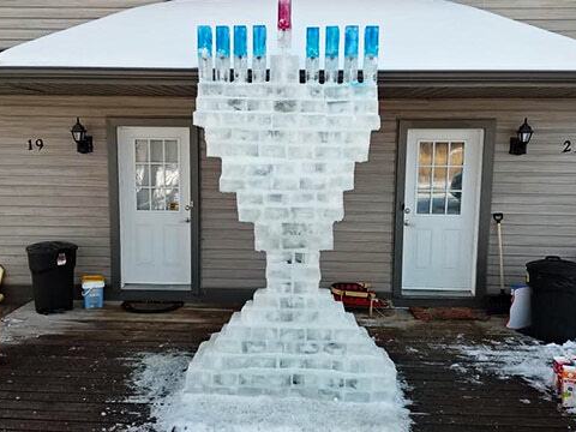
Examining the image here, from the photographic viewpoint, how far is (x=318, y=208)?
3514 mm

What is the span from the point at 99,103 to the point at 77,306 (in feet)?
7.36

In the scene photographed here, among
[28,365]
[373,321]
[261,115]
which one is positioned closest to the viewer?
[261,115]

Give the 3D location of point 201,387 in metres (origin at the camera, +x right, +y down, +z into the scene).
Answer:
(-0.60, 1.19, 3.61)

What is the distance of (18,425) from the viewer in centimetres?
328

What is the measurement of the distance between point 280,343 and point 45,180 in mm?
3683

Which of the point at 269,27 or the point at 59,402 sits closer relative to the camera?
the point at 59,402

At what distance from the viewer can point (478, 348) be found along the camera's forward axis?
182 inches

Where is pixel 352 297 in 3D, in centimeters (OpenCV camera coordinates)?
(68, 86, 553)

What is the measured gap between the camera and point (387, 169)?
18.8 ft

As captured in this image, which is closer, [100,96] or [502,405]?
[502,405]

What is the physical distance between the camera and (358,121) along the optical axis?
3446mm

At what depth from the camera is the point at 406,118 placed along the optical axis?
18.5 ft

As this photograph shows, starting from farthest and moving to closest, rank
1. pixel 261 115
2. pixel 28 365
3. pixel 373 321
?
pixel 373 321
pixel 28 365
pixel 261 115

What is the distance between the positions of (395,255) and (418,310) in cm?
64

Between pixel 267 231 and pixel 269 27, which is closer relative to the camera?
pixel 267 231

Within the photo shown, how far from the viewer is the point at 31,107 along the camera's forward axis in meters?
5.69

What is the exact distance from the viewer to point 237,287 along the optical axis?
5.91m

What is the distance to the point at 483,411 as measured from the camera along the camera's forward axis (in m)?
3.56

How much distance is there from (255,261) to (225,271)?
1.19ft

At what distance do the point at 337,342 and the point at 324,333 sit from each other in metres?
0.11

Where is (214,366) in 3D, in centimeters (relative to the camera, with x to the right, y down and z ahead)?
(-51, 104, 360)

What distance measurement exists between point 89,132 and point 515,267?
193 inches
